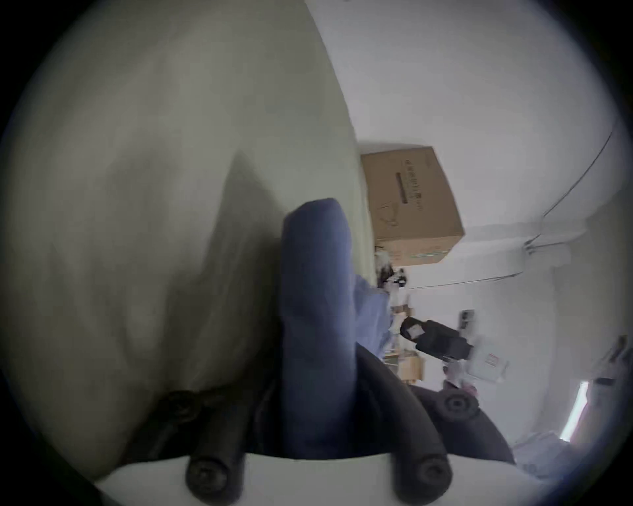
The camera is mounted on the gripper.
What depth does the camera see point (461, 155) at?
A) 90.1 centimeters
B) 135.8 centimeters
A

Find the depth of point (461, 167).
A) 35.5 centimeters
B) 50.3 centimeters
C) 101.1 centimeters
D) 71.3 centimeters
C

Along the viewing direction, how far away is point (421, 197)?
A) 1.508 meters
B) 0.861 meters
B

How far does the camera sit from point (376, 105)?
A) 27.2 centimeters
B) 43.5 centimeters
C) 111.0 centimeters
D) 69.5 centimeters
D

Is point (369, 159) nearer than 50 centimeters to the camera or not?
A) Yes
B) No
B

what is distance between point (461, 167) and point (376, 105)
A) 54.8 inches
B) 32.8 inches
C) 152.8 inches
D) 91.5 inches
B

